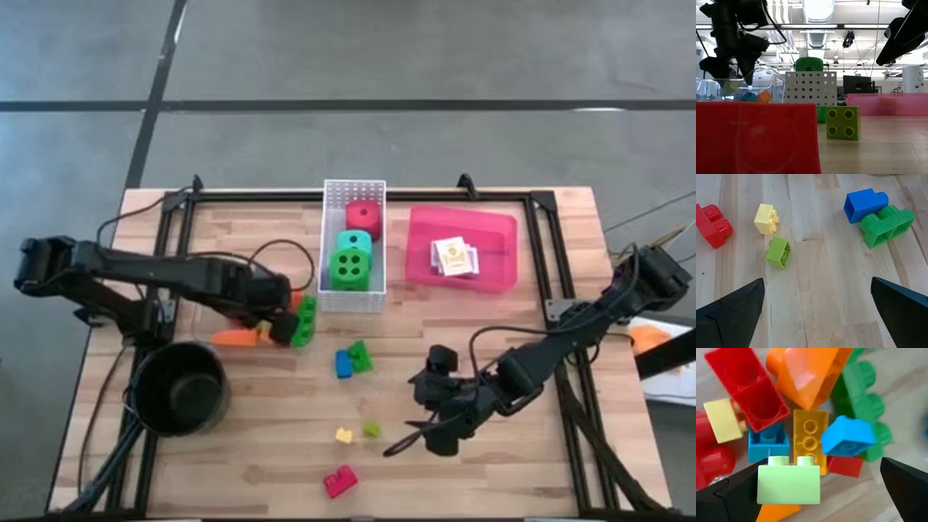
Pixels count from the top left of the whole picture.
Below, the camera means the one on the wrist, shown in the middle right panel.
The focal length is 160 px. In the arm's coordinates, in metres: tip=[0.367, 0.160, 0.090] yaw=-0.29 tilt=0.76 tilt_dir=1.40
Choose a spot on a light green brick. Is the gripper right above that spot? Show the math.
Light green brick: at (778, 251)
Spot straight below the gripper: (824, 304)
Offset right in the image ≈ -0.053 m
Offset up in the image ≈ 0.060 m
Image right, in the arm's axes = (cos(yaw), sin(yaw)) = (cos(-0.29), sin(-0.29)) = (0.958, -0.286)
Image up, in the arm's axes = (-sin(yaw), cos(yaw)) = (0.286, 0.958)
Move = offset right · image right + offset up · image up = -0.053 · (0.958, -0.286) + 0.060 · (0.286, 0.958) = (-0.034, 0.073) m
Goal = tip + move = (0.367, 0.160) + (-0.034, 0.073) = (0.333, 0.233) m
Length of the move = √((-0.034)² + 0.073²) = 0.081 m
Lined up (within 0.02 m)? 0.081 ≥ 0.02, so no
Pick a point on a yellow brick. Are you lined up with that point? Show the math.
Yellow brick: at (766, 219)
Spot straight below the gripper: (824, 304)
Offset right in the image ≈ -0.074 m
Offset up in the image ≈ 0.108 m
Image right, in the arm's axes = (cos(yaw), sin(yaw)) = (cos(-0.29), sin(-0.29)) = (0.958, -0.286)
Image up, in the arm's axes = (-sin(yaw), cos(yaw)) = (0.286, 0.958)
Move = offset right · image right + offset up · image up = -0.074 · (0.958, -0.286) + 0.108 · (0.286, 0.958) = (-0.040, 0.125) m
Goal = tip + move = (0.367, 0.160) + (-0.040, 0.125) = (0.327, 0.285) m
Length of the move = √((-0.040)² + 0.125²) = 0.131 m
Lined up (within 0.02 m)? 0.131 ≥ 0.02, so no
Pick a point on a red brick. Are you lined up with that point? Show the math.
Red brick: at (708, 224)
Spot straight below the gripper: (824, 304)
Offset right in the image ≈ -0.153 m
Offset up in the image ≈ 0.101 m
Image right, in the arm's axes = (cos(yaw), sin(yaw)) = (cos(-0.29), sin(-0.29)) = (0.958, -0.286)
Image up, in the arm's axes = (-sin(yaw), cos(yaw)) = (0.286, 0.958)
Move = offset right · image right + offset up · image up = -0.153 · (0.958, -0.286) + 0.101 · (0.286, 0.958) = (-0.118, 0.141) m
Goal = tip + move = (0.367, 0.160) + (-0.118, 0.141) = (0.249, 0.301) m
Length of the move = √((-0.118)² + 0.141²) = 0.184 m
Lined up (within 0.02 m)? 0.184 ≥ 0.02, so no
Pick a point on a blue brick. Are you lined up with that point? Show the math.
Blue brick: at (865, 204)
Spot straight below the gripper: (824, 304)
Offset right in the image ≈ 0.062 m
Offset up in the image ≈ 0.130 m
Image right, in the arm's axes = (cos(yaw), sin(yaw)) = (cos(-0.29), sin(-0.29)) = (0.958, -0.286)
Image up, in the arm's axes = (-sin(yaw), cos(yaw)) = (0.286, 0.958)
Move = offset right · image right + offset up · image up = 0.062 · (0.958, -0.286) + 0.130 · (0.286, 0.958) = (0.097, 0.107) m
Goal = tip + move = (0.367, 0.160) + (0.097, 0.107) = (0.464, 0.267) m
Length of the move = √(0.097² + 0.107²) = 0.144 m
Lined up (within 0.02 m)? 0.144 ≥ 0.02, so no
